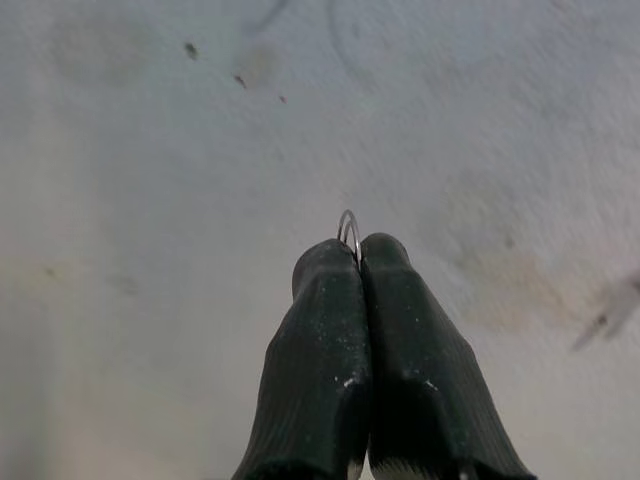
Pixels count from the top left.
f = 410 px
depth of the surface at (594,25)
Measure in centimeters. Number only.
19.9
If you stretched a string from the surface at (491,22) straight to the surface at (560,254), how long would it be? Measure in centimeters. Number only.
13.6
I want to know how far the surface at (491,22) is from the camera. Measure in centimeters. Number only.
21.1
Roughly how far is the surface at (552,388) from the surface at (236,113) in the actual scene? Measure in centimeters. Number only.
27.9
